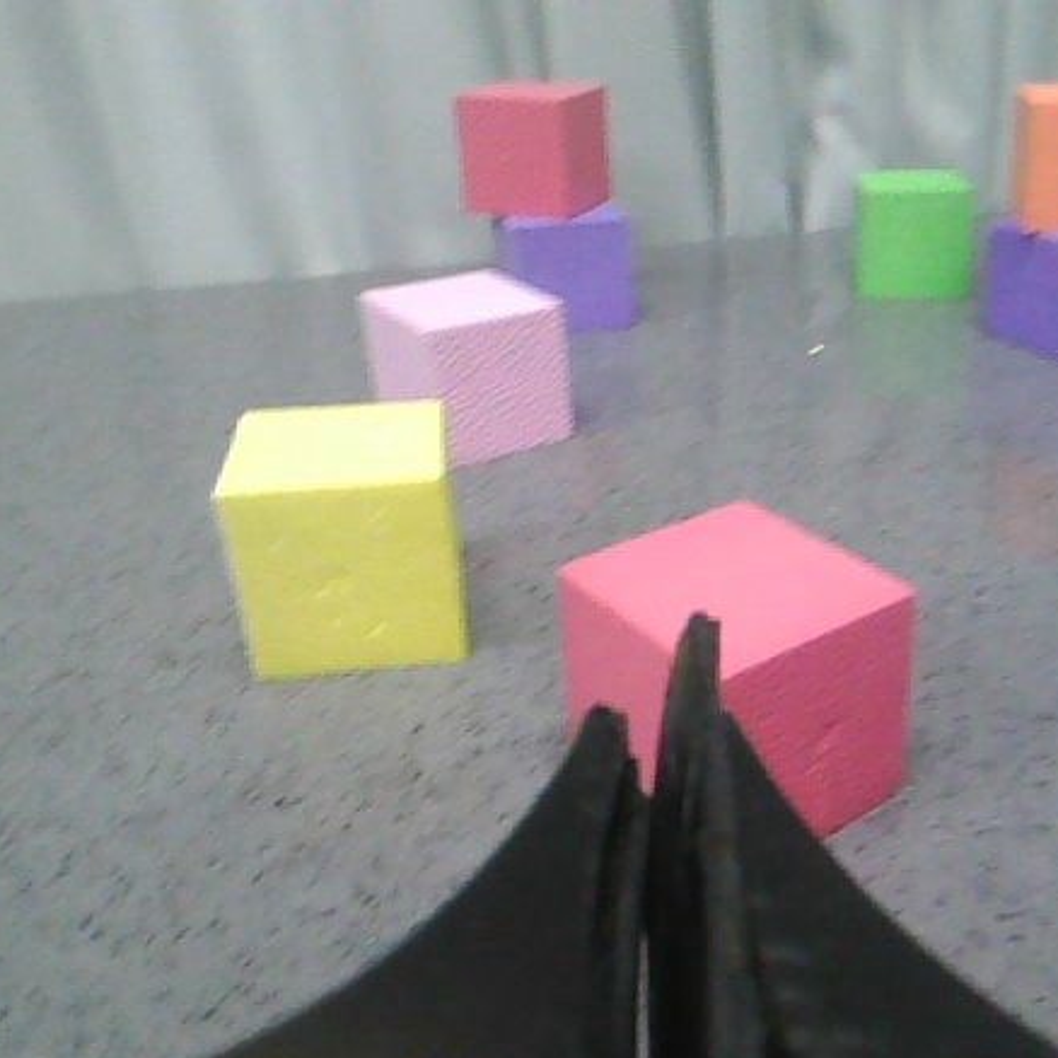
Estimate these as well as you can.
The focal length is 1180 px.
I'm about to grab the pink cube @ [472, 363]. How wide is it in cm? Tell me briefly.
About 8.6 cm, judging by the image.
Guess how far the pink cube @ [472, 363] is from the lens. (in cm) Tell me briefly.
Its depth is about 46.1 cm.
The red cube @ [742, 655] to the pink cube @ [472, 363], how far in cm? Tell me briefly.
About 25.0 cm apart.
Please estimate how far the yellow cube @ [349, 535] lies from the worktop @ [92, 800]. (in cm) Tell me briefly.
Close to 9.1 cm.
Who's farther from the camera here, the yellow cube @ [349, 535] or the red cube @ [742, 655]? Tell me briefly.
The yellow cube is further away.
